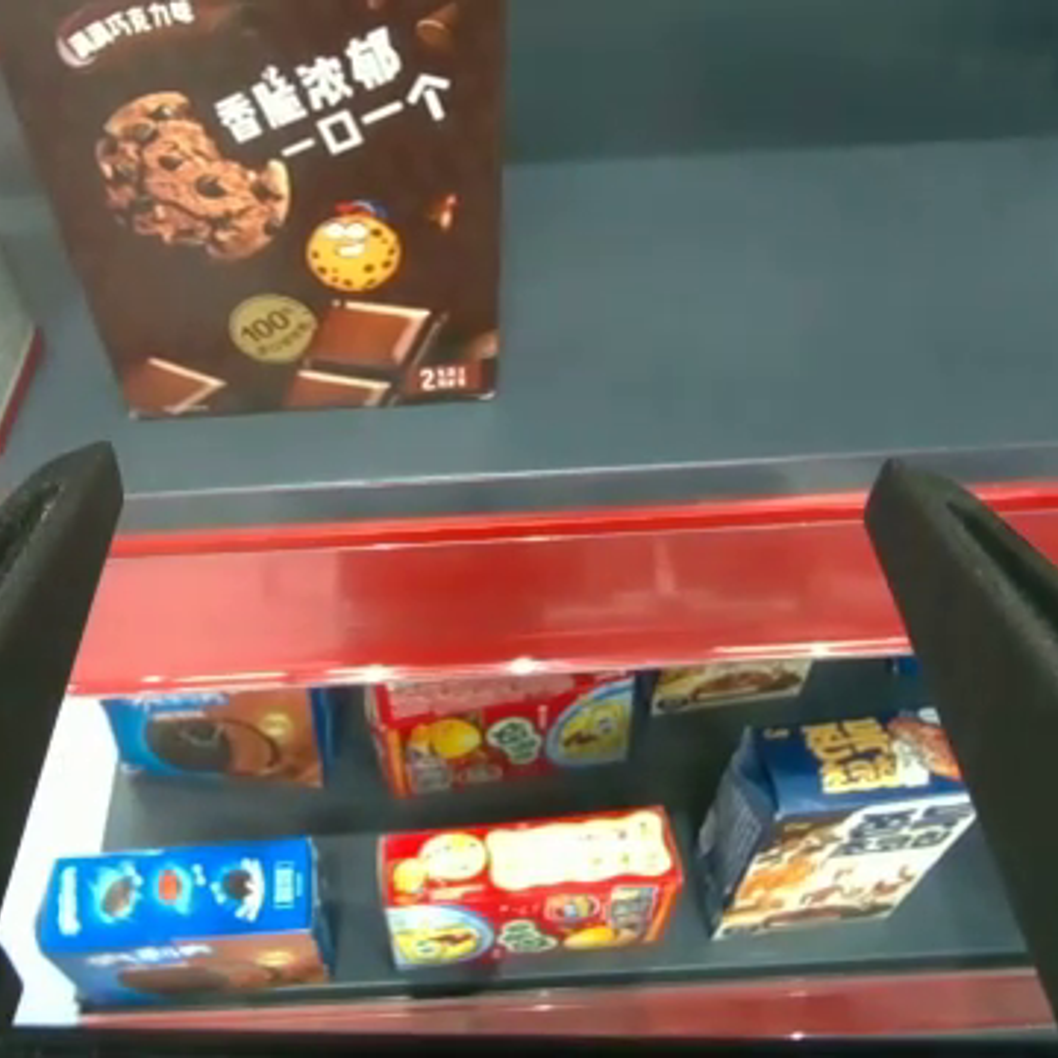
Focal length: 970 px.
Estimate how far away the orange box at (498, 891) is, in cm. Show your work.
Actual span ≈ 13.9 cm
Opposite edges: (385, 903), (680, 872)
Apparent span = √((680 - 385)² + (903 - 872)²) = 297 px
Distance from the camera = focal length × actual span / apparent span = 970 × 13.9 / 297 = 45.4 cm
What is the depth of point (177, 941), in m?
0.440
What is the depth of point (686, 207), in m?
0.277
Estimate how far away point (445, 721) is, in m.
0.507
